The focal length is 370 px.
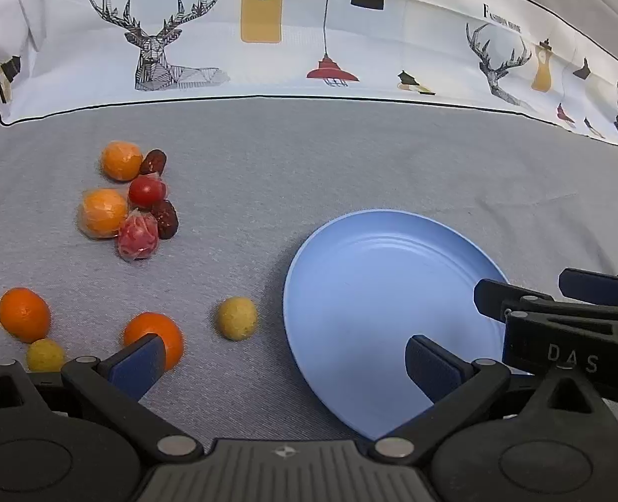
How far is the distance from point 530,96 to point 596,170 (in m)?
0.22

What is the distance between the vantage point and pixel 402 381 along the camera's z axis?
0.24 m

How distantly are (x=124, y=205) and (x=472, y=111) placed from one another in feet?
1.74

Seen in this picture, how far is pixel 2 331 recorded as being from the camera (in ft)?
0.63

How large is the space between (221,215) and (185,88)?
0.22 meters

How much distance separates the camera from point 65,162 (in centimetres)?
30.1

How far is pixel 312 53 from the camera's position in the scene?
1.629ft

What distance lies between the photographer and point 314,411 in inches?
8.57

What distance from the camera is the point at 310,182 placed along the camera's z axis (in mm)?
349

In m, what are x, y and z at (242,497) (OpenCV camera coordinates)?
(-0.010, 0.038, 0.048)

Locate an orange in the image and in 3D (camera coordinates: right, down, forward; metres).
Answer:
[149,321], at (-0.094, 0.042, 0.203)

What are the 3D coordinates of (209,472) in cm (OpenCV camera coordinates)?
(-1.6, 3.7, 5.2)

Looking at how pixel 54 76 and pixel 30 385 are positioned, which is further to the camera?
pixel 54 76

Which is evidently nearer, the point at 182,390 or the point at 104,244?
the point at 182,390

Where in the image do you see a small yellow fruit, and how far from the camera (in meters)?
(238,319), 0.232 meters

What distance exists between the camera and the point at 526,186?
0.43 meters

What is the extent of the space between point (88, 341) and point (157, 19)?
1.425 ft

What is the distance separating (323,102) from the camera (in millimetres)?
448

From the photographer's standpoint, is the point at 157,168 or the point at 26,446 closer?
the point at 26,446
